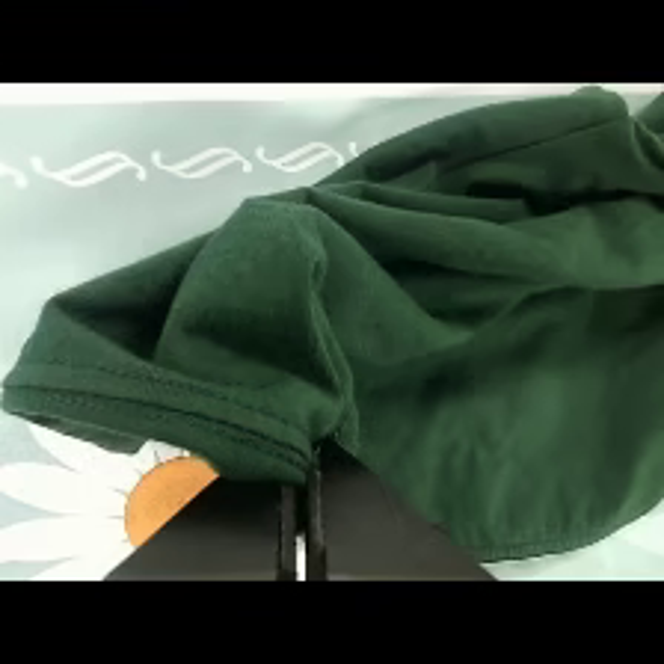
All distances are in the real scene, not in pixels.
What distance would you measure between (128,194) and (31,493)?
0.10 m

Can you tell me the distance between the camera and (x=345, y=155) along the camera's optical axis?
248 millimetres

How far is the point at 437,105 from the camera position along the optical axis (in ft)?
0.86

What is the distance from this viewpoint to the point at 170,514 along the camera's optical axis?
238mm

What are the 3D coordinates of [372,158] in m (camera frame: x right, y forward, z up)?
(0.021, 0.232, 0.060)

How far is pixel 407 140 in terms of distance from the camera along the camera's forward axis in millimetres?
232

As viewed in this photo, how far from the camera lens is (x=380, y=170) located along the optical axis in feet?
0.76

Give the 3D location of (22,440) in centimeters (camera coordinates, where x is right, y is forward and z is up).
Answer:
(-8.6, 21.2, -2.9)

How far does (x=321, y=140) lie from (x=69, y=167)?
0.08 m

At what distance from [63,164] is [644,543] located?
31.6 centimetres

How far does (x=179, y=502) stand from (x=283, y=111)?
135 mm

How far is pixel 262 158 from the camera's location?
23.4cm

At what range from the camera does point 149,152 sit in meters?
0.22

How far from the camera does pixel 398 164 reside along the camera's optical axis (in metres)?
0.23

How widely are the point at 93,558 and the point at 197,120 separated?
0.14m

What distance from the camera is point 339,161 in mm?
248

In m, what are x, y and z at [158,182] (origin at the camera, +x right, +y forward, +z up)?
(-0.046, 0.220, 0.050)
